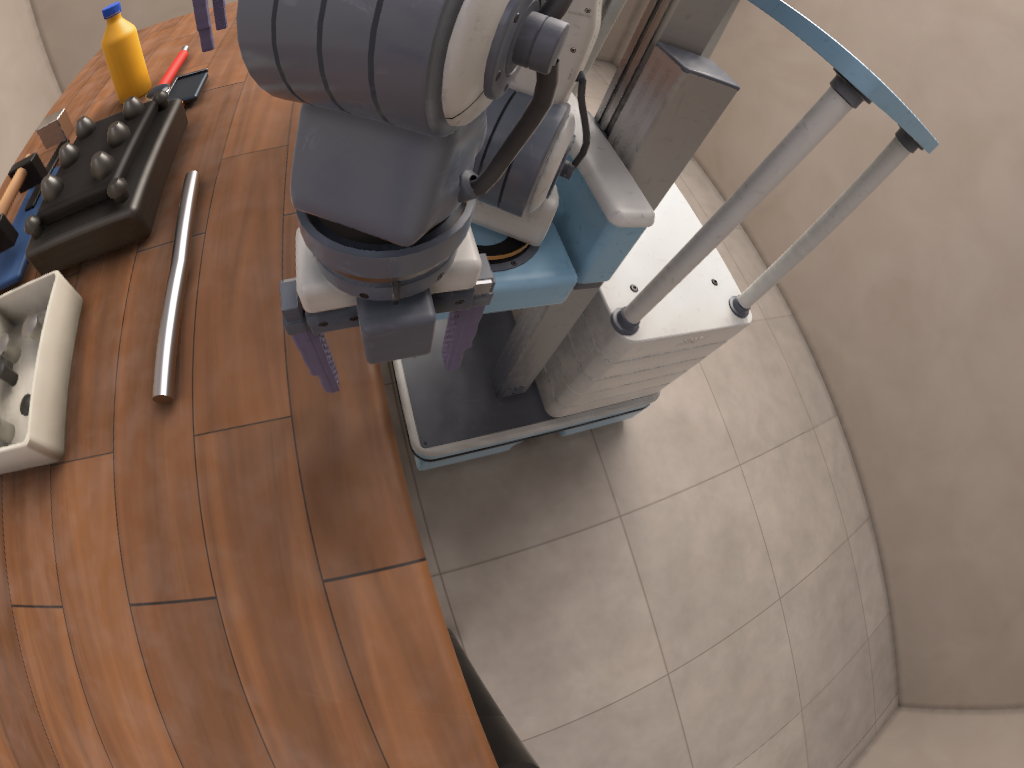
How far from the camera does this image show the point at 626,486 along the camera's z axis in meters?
1.24

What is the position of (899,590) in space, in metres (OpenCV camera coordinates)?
(1.875, 0.999, 1.254)

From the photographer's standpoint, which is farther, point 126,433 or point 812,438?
point 812,438

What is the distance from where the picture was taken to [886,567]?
1.34 metres

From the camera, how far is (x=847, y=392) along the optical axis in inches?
61.30

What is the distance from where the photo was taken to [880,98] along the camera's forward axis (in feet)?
0.75

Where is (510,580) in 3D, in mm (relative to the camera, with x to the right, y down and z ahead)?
(-4, 528, 1055)

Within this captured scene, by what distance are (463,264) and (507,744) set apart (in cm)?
42.7

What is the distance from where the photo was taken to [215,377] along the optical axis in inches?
11.64

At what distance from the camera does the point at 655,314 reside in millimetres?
707

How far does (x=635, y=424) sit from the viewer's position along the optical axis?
1329 mm

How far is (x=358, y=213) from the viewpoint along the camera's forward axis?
0.12 metres

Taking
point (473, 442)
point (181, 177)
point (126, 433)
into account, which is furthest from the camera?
point (473, 442)

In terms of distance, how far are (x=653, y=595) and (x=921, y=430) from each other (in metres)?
1.39

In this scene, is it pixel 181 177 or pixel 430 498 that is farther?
pixel 430 498

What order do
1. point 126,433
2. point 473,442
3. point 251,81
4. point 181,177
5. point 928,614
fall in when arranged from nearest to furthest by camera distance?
1. point 126,433
2. point 181,177
3. point 251,81
4. point 473,442
5. point 928,614

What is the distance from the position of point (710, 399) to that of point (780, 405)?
1.347ft

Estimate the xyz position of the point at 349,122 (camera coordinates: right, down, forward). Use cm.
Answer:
(-4.8, -7.7, 10.1)

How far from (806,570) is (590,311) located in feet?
4.72

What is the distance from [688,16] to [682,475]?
4.206 ft

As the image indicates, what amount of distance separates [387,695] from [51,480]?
1.174ft

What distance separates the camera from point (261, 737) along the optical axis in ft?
0.65

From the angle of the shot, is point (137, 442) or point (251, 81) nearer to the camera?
point (137, 442)
